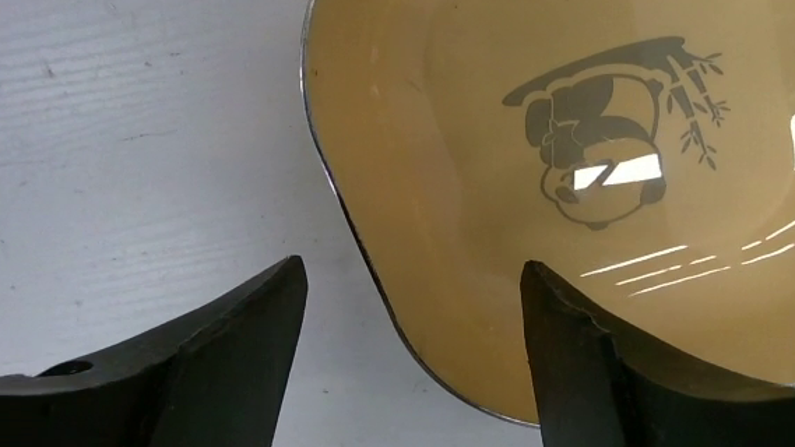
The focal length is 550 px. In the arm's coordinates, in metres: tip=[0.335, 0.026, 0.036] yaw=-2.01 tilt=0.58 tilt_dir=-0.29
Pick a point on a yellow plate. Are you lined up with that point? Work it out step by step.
Yellow plate: at (600, 74)
Spot straight below the gripper: (418, 251)
Gap right in the picture ≈ 0.050 m
Gap up in the picture ≈ 0.052 m
Picture right, in the arm's axes = (cos(yaw), sin(yaw)) = (cos(-2.01), sin(-2.01)) = (-0.425, -0.905)
Picture up, in the arm's axes = (-sin(yaw), cos(yaw)) = (0.905, -0.425)
Move = gap right × picture right + gap up × picture up = 0.050 × (-0.425, -0.905) + 0.052 × (0.905, -0.425) = (0.026, -0.067) m
New position = tip + move = (0.335, 0.026) + (0.026, -0.067) = (0.361, -0.041) m
Length of the move = √(0.026² + (-0.067)²) = 0.072 m
Lined up (within 0.02 m)? 0.072 ≥ 0.02, so no
